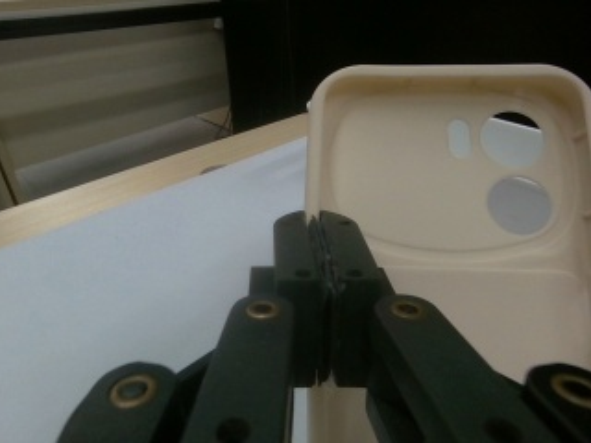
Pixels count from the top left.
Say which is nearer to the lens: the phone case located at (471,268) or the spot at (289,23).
the phone case located at (471,268)
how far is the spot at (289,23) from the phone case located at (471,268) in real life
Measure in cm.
139.5 cm
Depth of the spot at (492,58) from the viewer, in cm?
92.5 cm
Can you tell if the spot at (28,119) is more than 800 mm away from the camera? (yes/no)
yes
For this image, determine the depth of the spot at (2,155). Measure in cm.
120.4 cm
